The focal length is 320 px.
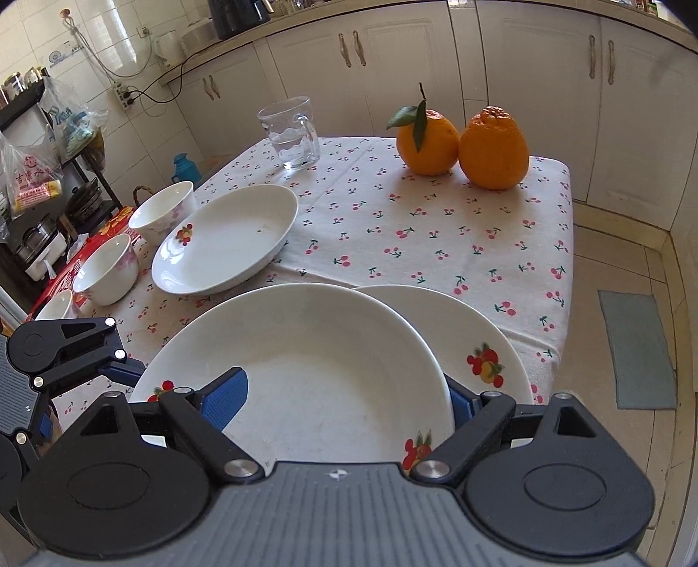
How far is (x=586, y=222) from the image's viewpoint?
893mm

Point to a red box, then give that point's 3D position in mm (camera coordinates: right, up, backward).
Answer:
[70,271], at (-625, 67, -567)

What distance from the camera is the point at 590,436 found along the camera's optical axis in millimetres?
61

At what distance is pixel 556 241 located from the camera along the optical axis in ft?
0.816

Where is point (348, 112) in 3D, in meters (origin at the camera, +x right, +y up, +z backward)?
(0.043, 0.741, -1.132)

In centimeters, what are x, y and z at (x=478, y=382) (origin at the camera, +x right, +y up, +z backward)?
(8.6, -5.1, -18.1)

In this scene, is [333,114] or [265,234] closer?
[265,234]

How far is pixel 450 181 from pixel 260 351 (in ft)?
0.974

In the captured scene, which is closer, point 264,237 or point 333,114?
point 264,237

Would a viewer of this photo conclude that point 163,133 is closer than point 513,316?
No

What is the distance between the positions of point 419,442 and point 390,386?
0.032 meters

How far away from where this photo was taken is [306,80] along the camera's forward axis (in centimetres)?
109.0

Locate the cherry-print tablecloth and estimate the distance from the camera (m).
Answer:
(436, 227), 0.299 m

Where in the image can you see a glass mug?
[290,133]

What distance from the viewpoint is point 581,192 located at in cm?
84.1

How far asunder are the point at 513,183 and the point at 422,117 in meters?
0.120

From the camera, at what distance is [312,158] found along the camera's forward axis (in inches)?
17.60

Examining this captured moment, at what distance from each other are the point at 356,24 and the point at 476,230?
1018 millimetres

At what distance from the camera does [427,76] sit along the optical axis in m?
0.862

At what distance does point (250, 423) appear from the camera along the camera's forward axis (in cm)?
15.5
